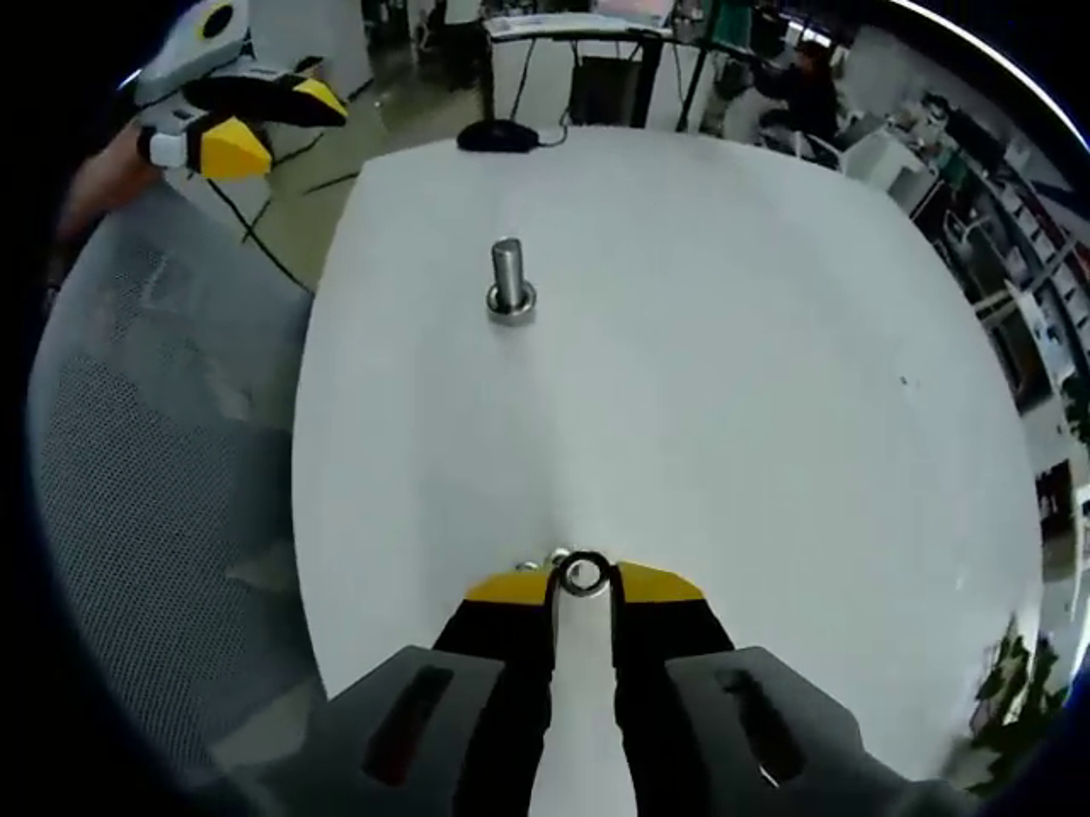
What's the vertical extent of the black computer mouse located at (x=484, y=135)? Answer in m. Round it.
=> 0.03m
